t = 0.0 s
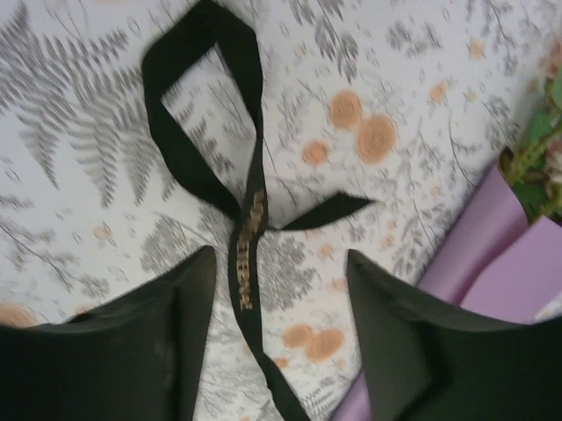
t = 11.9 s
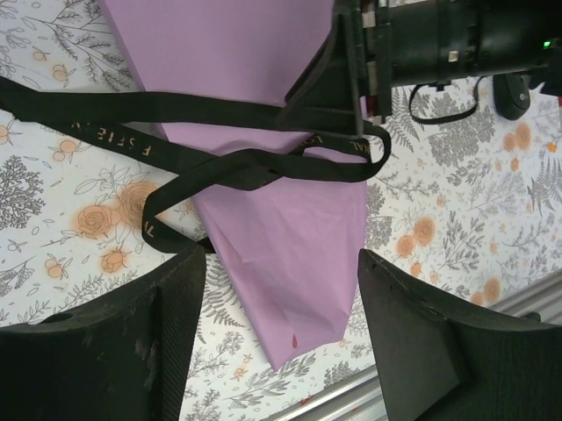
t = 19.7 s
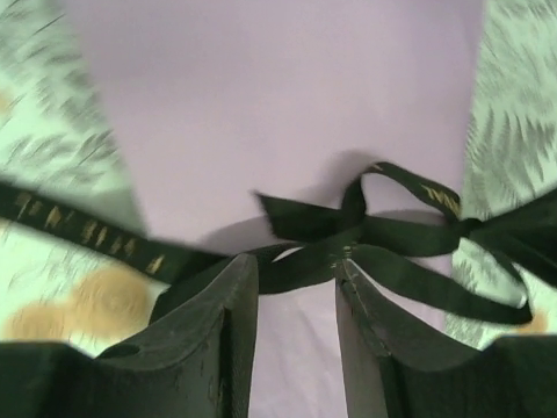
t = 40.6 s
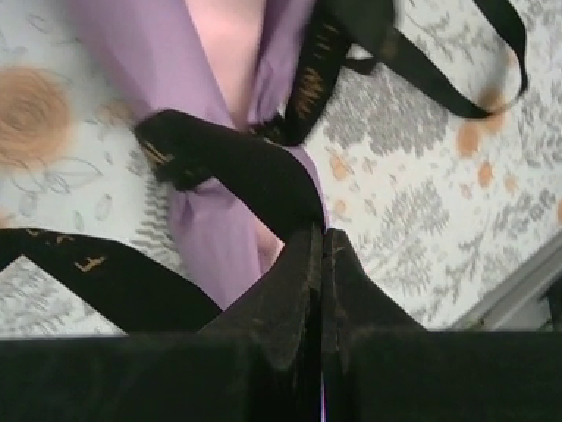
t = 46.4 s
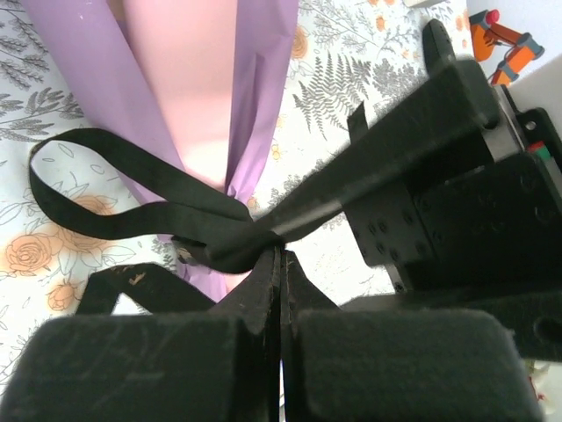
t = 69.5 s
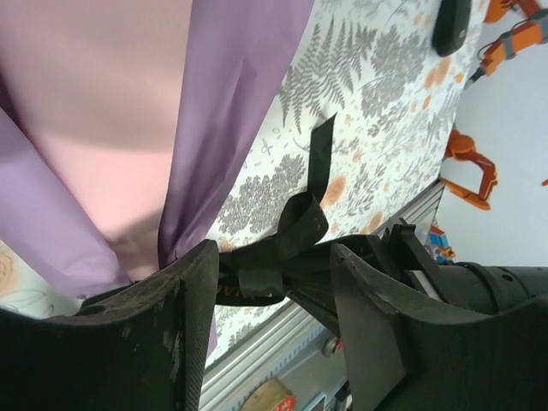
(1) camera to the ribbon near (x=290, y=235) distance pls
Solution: The camera is 20.7 centimeters from the ribbon near (x=290, y=235).
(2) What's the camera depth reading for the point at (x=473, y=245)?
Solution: Maybe 81.5 centimeters.
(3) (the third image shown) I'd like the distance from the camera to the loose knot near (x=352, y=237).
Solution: The loose knot near (x=352, y=237) sits about 27.8 centimeters away.
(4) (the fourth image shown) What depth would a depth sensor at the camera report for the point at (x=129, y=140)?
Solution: I'd say 29.5 centimeters.
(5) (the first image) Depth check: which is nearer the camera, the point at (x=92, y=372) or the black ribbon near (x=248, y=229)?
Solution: The point at (x=92, y=372), by the look of it.
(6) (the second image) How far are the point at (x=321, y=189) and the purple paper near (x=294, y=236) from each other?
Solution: That's roughly 6.0 centimeters.
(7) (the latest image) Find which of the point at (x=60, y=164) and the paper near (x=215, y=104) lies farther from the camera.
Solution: The farther one is the paper near (x=215, y=104).
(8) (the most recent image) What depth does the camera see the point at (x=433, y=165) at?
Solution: 68.5 centimeters.
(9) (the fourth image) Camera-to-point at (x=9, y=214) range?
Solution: I'd estimate 26.7 centimeters.
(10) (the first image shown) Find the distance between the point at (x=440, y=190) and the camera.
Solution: Somewhere near 33.6 centimeters.
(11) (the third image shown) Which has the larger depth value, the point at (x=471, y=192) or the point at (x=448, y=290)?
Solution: The more distant is the point at (x=471, y=192).
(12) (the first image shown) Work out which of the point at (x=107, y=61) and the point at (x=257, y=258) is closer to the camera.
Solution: The point at (x=107, y=61) is closer to the camera.
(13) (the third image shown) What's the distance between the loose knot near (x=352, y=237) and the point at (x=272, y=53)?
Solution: The distance is about 11.9 centimeters.
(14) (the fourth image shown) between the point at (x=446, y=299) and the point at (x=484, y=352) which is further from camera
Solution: The point at (x=446, y=299) is the farther one.
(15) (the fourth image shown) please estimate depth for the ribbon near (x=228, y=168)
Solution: 15.8 centimeters or so.
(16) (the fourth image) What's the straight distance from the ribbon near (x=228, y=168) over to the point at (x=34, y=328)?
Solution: It's about 17.0 centimeters.
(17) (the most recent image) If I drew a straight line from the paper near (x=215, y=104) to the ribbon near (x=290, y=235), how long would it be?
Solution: Just about 9.4 centimeters.
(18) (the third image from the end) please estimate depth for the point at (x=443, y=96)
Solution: It's 43.2 centimeters away.
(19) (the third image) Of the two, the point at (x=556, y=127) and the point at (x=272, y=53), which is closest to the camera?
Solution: the point at (x=272, y=53)
